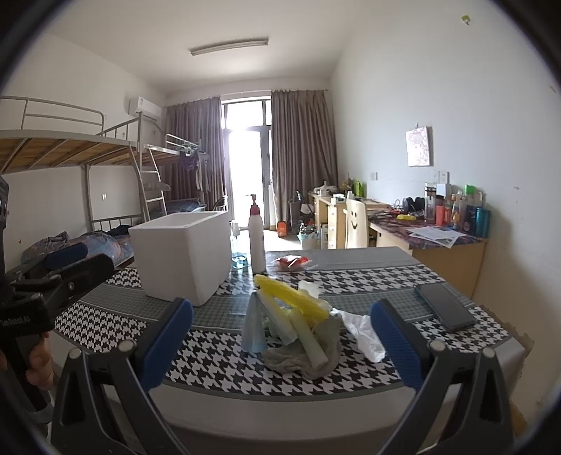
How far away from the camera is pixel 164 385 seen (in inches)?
7.69

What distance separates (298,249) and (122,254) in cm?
223.0

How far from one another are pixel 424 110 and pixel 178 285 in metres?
1.761

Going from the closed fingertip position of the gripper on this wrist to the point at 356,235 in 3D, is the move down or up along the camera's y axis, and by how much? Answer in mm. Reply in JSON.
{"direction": "up", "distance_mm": 53}

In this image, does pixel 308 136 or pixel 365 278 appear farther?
pixel 308 136

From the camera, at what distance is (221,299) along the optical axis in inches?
16.45

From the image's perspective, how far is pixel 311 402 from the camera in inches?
7.35

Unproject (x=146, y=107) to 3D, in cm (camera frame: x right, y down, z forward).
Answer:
(-230.9, -224.4, 261.5)

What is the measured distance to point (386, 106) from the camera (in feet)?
5.352

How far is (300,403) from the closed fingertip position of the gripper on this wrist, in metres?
0.159

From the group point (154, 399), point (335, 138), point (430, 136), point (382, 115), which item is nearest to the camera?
point (154, 399)

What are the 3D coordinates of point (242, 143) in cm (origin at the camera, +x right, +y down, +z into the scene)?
(-74.9, -184.0, 382.8)

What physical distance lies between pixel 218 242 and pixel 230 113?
13.670 ft

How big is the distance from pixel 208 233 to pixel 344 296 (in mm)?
301

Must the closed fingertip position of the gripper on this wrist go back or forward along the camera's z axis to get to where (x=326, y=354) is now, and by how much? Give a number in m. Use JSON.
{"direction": "forward", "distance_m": 0.106}

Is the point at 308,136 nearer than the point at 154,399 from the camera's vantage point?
No

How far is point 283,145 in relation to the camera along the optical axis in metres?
3.675

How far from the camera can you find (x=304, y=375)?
8.83 inches

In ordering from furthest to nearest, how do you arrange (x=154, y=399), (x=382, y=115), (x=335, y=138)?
(x=335, y=138) > (x=382, y=115) > (x=154, y=399)

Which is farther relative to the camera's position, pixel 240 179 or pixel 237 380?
pixel 240 179

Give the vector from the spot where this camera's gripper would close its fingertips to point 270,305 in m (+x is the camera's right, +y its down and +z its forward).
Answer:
(-0.016, 0.051, 0.142)

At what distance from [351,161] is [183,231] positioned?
3.047m

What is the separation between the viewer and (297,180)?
383.5 cm

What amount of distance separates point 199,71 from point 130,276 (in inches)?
154.34

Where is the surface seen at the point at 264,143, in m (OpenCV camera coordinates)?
(-0.318, -1.819, 3.824)

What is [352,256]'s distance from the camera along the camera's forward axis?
0.624 meters

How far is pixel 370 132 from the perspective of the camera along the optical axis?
83.79 inches
